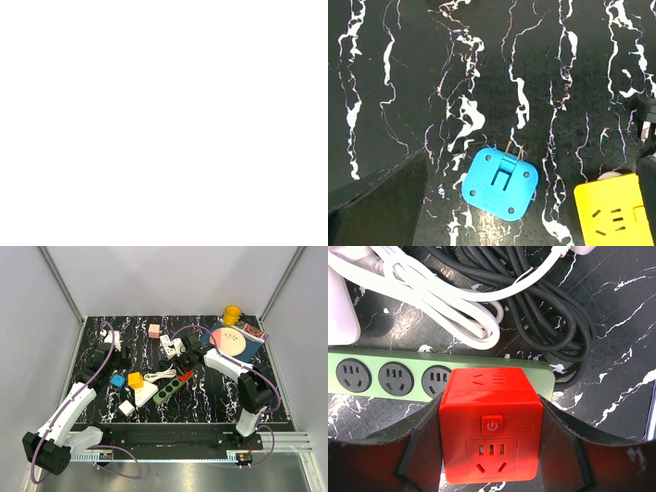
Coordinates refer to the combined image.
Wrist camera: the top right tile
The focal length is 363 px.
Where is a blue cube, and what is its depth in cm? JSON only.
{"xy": [499, 182], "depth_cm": 33.9}
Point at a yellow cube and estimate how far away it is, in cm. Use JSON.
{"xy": [615, 223], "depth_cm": 25.8}
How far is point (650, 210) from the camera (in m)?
0.136
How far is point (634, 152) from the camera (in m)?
0.354
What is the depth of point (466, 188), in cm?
34.0
